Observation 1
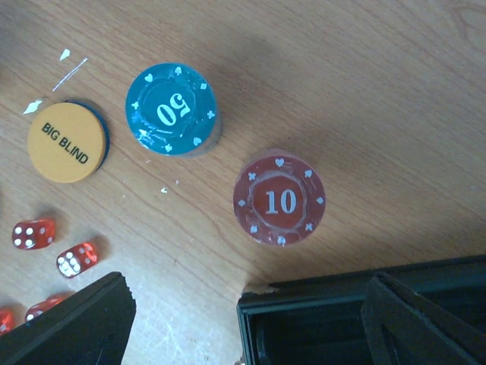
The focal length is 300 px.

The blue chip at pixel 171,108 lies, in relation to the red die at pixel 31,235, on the right side of it in the image.
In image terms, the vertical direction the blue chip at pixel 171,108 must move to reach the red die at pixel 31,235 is down.
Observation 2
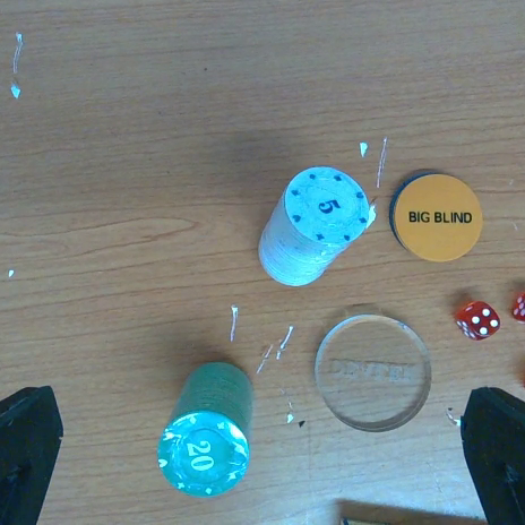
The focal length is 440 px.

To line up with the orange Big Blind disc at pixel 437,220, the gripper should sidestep right.
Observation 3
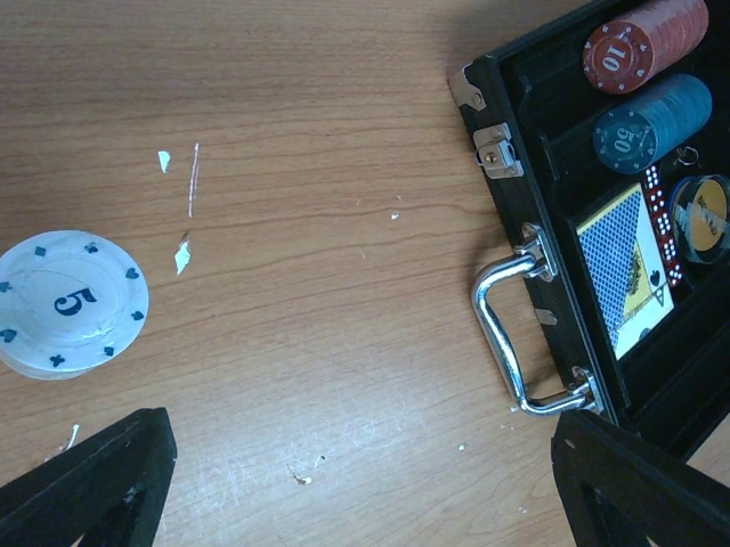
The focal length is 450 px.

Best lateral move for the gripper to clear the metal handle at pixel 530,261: left.
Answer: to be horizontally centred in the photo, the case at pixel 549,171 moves left.
